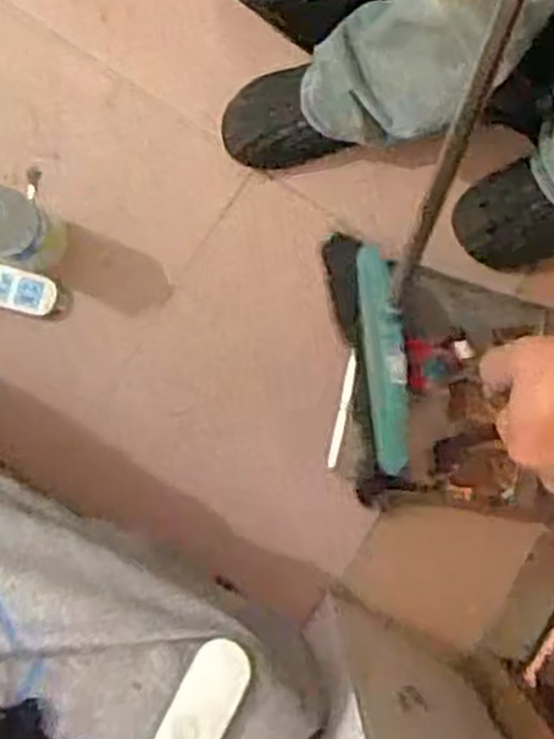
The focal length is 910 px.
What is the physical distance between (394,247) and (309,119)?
0.683 ft

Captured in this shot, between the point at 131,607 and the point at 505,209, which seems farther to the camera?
the point at 505,209

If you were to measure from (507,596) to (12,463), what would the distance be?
60.9cm

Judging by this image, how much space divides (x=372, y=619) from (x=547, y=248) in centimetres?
48.2

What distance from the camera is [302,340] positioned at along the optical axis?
1.188 m

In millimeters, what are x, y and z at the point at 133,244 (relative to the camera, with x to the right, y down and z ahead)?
(-184, -163, 1170)

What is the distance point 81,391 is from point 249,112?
15.81 inches

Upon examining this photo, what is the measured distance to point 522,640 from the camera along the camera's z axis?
3.793 feet

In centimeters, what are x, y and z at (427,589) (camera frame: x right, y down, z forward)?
(18.2, 25.5, 116.8)

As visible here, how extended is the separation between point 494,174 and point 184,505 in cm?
56.6

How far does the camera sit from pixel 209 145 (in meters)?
1.165

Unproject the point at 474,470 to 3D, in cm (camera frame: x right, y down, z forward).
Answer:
(24.2, 11.7, 115.9)

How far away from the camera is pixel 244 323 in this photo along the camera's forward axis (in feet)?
3.905

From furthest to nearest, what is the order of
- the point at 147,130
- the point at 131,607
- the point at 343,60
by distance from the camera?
the point at 147,130, the point at 343,60, the point at 131,607

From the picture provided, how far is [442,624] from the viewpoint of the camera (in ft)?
3.823

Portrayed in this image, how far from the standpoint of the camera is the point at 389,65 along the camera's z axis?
0.981 meters

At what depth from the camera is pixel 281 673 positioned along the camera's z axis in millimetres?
759

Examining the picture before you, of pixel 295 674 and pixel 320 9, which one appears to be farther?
pixel 320 9

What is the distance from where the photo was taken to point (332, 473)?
3.825 ft

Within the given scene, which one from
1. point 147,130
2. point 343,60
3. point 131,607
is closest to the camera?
point 131,607

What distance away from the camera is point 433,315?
1121 millimetres

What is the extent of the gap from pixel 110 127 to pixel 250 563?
1.835ft

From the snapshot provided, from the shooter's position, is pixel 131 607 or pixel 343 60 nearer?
pixel 131 607
